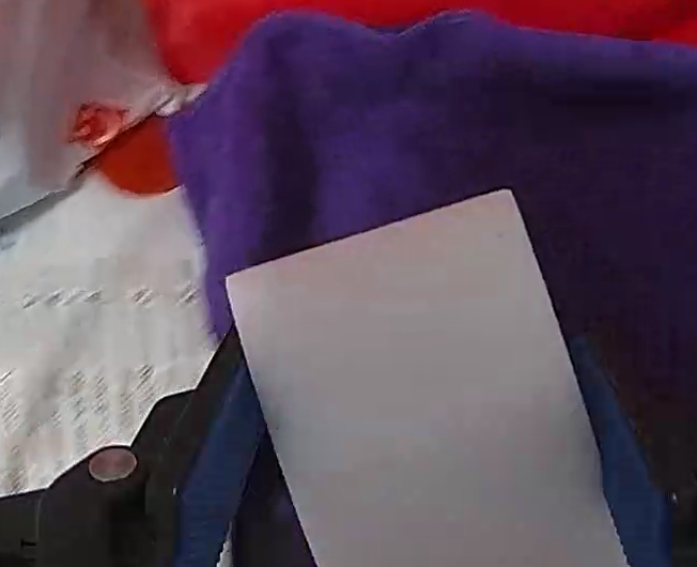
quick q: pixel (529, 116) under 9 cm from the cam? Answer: No.
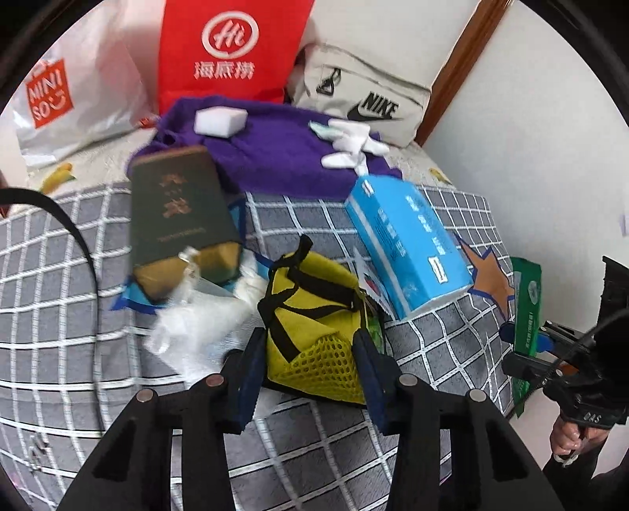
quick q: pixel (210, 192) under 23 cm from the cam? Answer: Yes.
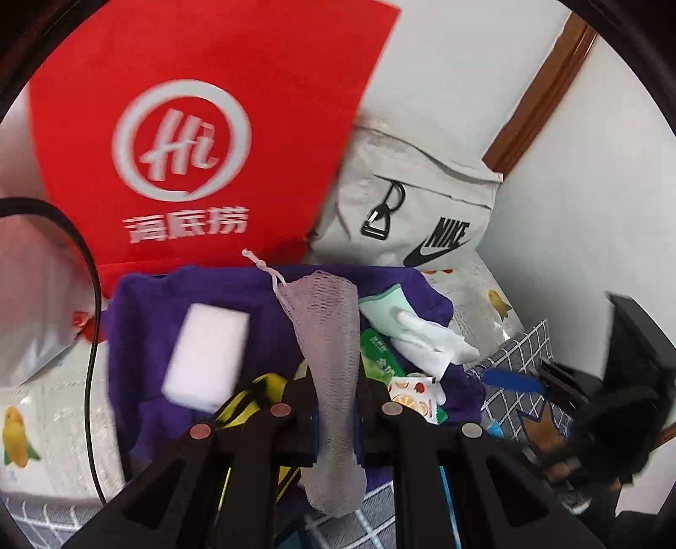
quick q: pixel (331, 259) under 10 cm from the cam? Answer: No.
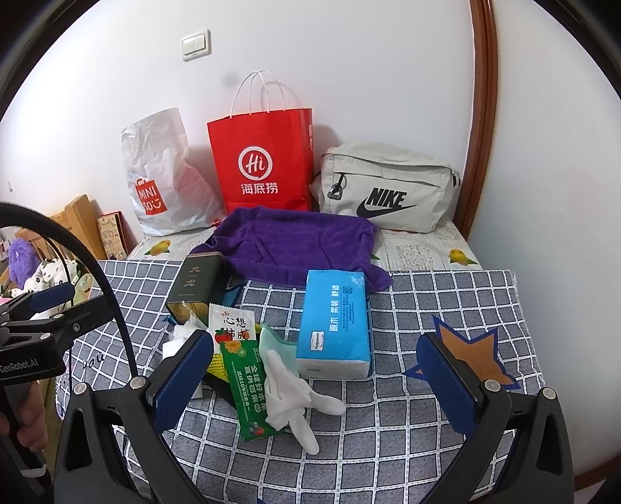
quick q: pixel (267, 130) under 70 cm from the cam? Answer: Yes.
